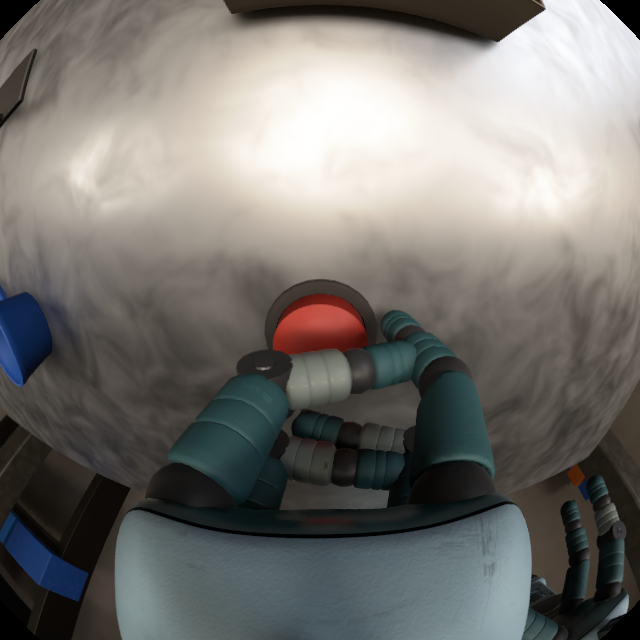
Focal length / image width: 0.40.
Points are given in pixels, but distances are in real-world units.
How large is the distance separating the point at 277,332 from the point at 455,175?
0.431 feet

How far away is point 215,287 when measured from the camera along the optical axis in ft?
0.467

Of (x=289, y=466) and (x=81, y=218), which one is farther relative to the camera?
(x=81, y=218)

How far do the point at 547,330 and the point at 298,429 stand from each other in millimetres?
204

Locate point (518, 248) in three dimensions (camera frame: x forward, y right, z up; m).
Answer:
(0.126, 0.128, 0.046)

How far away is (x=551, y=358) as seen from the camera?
16.2cm

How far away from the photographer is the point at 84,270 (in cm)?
13.6

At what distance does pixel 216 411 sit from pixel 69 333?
0.239 metres

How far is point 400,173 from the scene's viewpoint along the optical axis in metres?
0.114

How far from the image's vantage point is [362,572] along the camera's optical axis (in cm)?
2.0

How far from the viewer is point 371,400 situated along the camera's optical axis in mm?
177

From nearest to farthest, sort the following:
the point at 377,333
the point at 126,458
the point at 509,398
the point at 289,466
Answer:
1. the point at 289,466
2. the point at 377,333
3. the point at 509,398
4. the point at 126,458

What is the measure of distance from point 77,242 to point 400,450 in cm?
24.5

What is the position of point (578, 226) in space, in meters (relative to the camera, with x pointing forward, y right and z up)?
(0.113, 0.196, 0.071)

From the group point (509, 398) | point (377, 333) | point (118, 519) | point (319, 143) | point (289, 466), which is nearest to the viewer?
point (289, 466)

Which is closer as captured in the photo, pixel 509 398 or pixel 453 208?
pixel 453 208

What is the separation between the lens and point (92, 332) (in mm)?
159

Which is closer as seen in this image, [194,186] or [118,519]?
[194,186]

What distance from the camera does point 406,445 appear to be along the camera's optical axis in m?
0.087

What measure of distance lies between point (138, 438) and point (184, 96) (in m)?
0.316

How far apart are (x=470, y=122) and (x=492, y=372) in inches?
6.92

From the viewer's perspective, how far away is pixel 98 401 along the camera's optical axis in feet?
0.644

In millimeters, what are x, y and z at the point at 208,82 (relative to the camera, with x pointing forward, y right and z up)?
(89, -62, 133)
